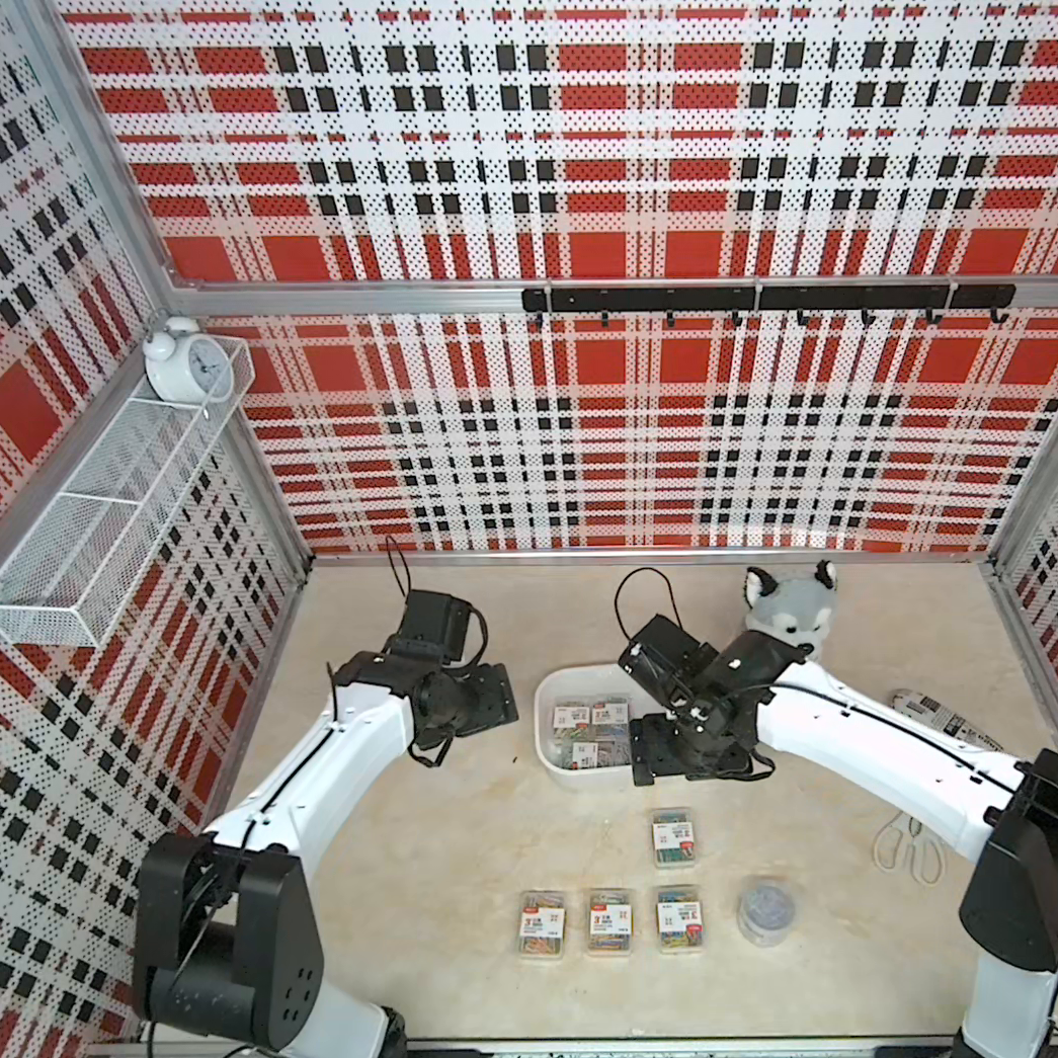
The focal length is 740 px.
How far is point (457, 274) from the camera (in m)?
0.908
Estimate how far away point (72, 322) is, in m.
0.771
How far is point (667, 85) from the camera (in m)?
0.760
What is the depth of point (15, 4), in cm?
68.7
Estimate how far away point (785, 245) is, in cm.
89.2
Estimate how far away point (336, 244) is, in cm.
87.8
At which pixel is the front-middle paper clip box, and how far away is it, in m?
(545, 912), 0.848 m
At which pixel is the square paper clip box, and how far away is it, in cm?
(679, 913), 84.4 cm
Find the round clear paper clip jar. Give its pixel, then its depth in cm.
(764, 912), 84.2 cm
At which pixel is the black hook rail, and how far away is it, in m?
(801, 302), 0.907 m
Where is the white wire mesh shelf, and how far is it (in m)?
(68, 580), 0.696 m
